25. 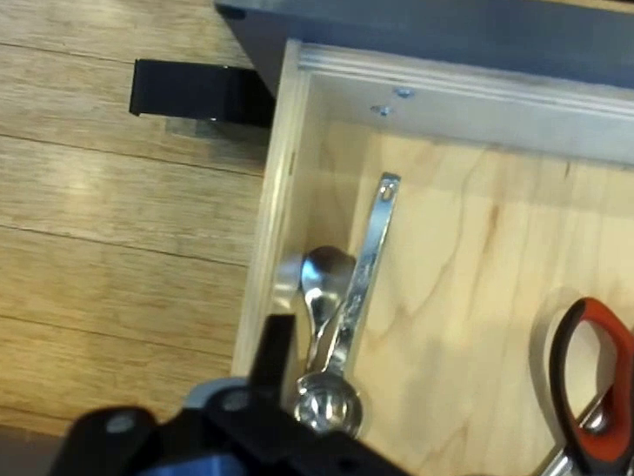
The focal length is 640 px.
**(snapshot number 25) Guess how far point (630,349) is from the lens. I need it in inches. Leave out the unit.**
12.4

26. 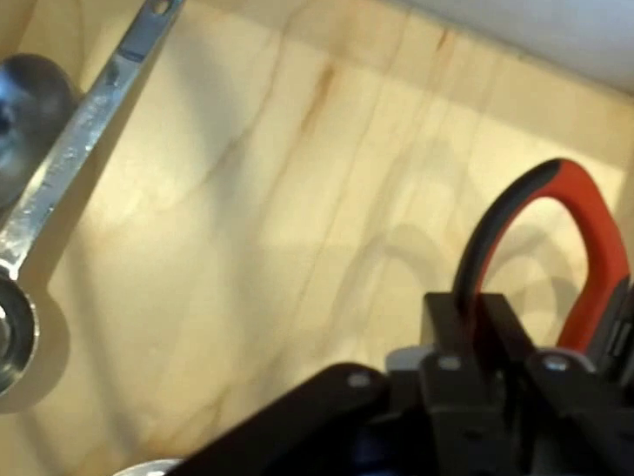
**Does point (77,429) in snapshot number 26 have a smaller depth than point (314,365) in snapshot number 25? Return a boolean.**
true

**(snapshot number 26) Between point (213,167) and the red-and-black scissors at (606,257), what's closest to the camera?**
red-and-black scissors at (606,257)

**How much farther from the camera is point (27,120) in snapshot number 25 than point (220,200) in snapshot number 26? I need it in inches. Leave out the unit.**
35.6

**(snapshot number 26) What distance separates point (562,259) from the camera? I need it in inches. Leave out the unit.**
9.0

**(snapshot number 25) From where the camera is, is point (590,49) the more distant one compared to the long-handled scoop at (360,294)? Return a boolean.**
false

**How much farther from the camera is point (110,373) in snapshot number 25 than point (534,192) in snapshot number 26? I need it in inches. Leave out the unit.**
36.0

